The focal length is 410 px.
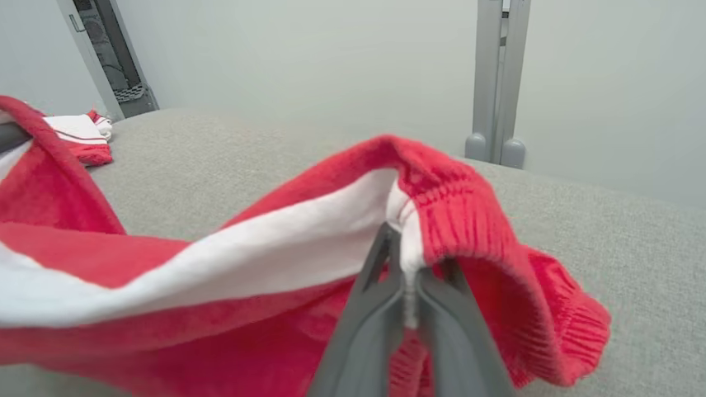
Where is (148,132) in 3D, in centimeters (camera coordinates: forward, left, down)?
(55.4, 26.3, -8.6)

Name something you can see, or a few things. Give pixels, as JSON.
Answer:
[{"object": "gathered waistband", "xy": [478, 224]}]

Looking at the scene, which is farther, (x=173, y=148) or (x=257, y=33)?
(x=257, y=33)

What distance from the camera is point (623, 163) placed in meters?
0.61

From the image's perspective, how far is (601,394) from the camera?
0.617ft

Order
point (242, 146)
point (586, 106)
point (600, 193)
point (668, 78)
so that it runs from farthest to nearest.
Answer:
point (586, 106)
point (668, 78)
point (242, 146)
point (600, 193)

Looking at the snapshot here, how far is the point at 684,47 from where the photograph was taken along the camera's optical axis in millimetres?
489

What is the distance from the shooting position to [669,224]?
0.29 m

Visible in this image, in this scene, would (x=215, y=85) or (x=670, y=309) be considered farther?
(x=215, y=85)

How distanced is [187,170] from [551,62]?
53.2 cm

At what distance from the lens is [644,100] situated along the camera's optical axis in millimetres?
548

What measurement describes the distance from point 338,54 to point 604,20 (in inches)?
18.57

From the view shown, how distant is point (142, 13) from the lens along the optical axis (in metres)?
1.08

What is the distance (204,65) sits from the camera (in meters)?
1.04

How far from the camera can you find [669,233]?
0.932ft

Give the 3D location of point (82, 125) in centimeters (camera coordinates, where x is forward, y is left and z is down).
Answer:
(51.7, 32.3, -8.7)

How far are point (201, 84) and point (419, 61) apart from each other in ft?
2.08

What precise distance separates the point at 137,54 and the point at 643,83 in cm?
120.6
